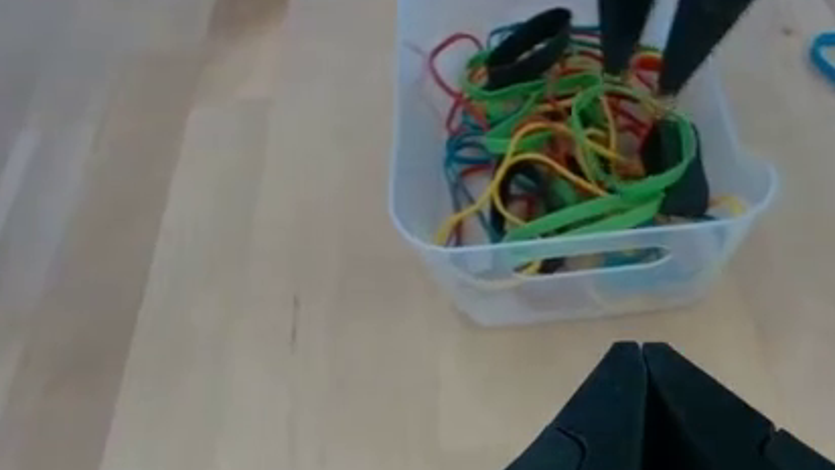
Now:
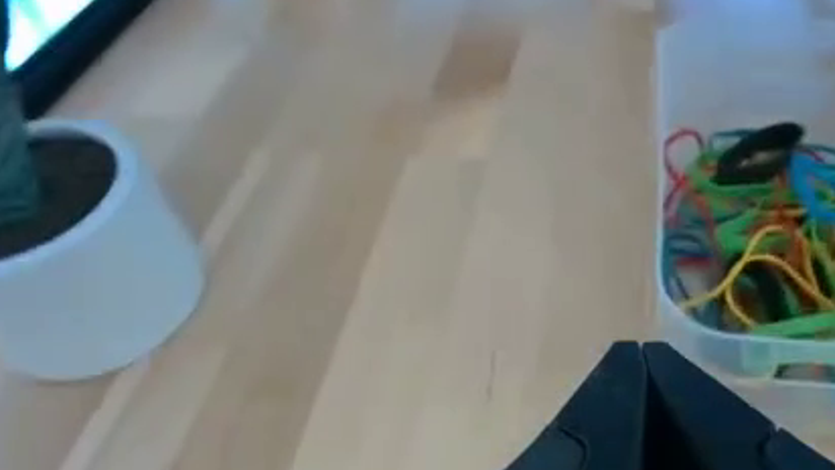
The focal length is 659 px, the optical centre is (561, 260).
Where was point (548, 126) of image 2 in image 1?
[332, 50]
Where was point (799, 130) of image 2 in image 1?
[567, 14]
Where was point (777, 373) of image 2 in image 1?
[541, 269]
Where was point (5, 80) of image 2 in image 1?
out of view
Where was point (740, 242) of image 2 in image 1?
[503, 145]
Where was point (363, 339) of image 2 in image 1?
[163, 307]
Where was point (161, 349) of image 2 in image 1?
out of view
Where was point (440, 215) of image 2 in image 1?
[228, 165]
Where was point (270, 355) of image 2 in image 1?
[69, 342]
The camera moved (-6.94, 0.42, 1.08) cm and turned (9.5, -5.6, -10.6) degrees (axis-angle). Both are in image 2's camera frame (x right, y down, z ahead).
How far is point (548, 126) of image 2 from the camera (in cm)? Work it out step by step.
Same point in image 1: (332, 50)
Lens distortion: small
Corrected for the turn = (332, 50) rotated by (-9.5, 5.6, 10.6) degrees = (439, 139)
Disparity in x = 439 - 548 = -109 px
Pixels from centre = 439 - 561 = -122 px
Depth = (focal length * move right - pixels from centre * move ahead) / disparity = (659 * (-6.94) - (-122) * 1.08) / (-109) = (-4573.46 - (-131.76)) / (-109) = -4441.7 / (-109) = 40.7 cm
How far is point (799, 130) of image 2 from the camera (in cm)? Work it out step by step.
Same point in image 1: (567, 14)
Lens distortion: small
Corrected for the turn = (567, 14) rotated by (-9.5, 5.6, 10.6) degrees = (663, 141)
Disparity in x = 663 - 799 = -136 px
Pixels from centre = 663 - 561 = 102 px
Depth = (focal length * move right - pixels from centre * move ahead) / disparity = (659 * (-6.94) - 102 * 1.08) / (-136) = (-4573.46 - 110.16) / (-136) = -4683.62 / (-136) = 34.4 cm
